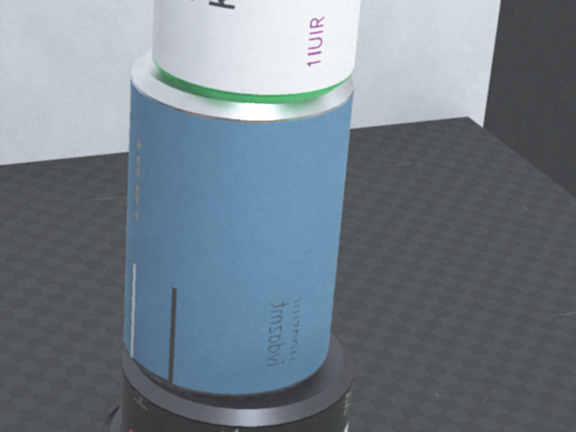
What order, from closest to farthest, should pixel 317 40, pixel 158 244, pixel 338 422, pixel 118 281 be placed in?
pixel 317 40 → pixel 158 244 → pixel 338 422 → pixel 118 281

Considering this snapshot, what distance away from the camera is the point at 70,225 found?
77.8cm

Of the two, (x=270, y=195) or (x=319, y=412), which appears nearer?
(x=270, y=195)

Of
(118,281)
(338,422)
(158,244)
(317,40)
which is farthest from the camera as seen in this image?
(118,281)

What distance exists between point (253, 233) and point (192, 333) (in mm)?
43

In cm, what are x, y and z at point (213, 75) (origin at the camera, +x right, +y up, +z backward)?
(-2.3, 4.3, -45.9)

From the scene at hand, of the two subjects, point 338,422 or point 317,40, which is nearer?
point 317,40

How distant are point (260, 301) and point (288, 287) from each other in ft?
0.04

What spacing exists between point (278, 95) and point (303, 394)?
116 millimetres

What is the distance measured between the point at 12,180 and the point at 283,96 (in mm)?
390

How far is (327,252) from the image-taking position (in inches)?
19.93

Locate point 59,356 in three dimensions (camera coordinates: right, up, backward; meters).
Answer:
(-0.101, -0.062, -0.663)

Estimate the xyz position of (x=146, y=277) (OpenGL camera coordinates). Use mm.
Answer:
(-48, -21, -504)

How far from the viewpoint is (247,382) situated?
1.667 feet

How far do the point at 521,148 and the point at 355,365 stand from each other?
4.582 feet

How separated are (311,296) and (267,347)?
23 mm

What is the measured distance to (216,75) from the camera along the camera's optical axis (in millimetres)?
459

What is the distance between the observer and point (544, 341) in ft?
2.32

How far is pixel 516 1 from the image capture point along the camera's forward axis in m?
1.92

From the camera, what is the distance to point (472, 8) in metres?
0.92

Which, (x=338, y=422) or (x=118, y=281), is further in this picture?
(x=118, y=281)

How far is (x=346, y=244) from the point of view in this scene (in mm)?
781

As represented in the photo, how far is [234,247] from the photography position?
0.48 m
